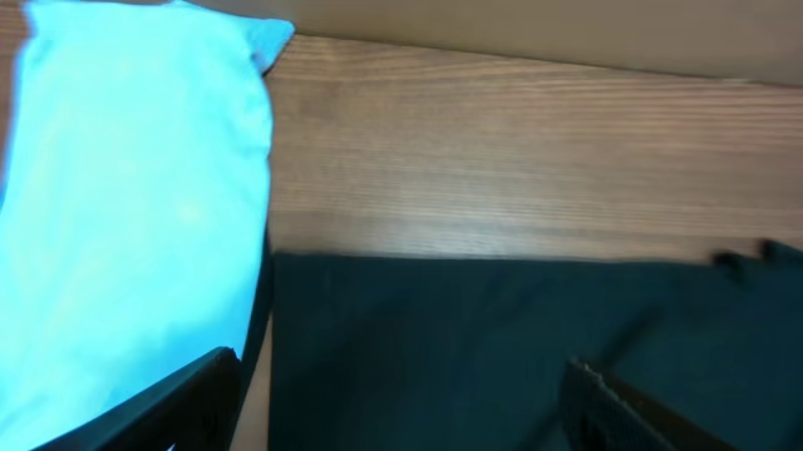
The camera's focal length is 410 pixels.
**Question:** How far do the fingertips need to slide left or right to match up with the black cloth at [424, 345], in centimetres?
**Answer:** 1.8 to the right

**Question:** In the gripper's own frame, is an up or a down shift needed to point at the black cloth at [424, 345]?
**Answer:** down

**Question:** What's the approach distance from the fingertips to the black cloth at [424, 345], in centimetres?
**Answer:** 17.7

